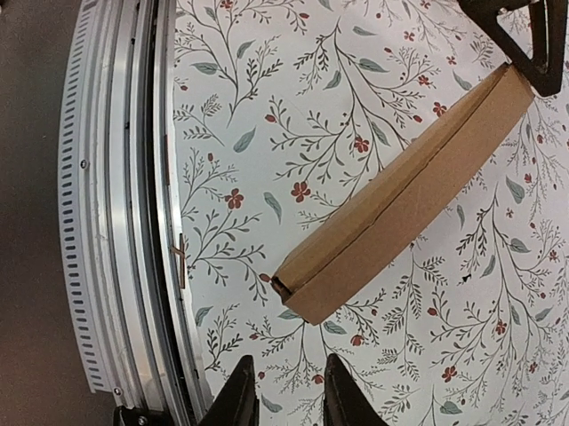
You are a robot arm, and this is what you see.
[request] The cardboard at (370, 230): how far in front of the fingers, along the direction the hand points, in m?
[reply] 0.058 m
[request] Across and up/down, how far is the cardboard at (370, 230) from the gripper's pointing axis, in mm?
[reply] Right 38 mm, up 22 mm
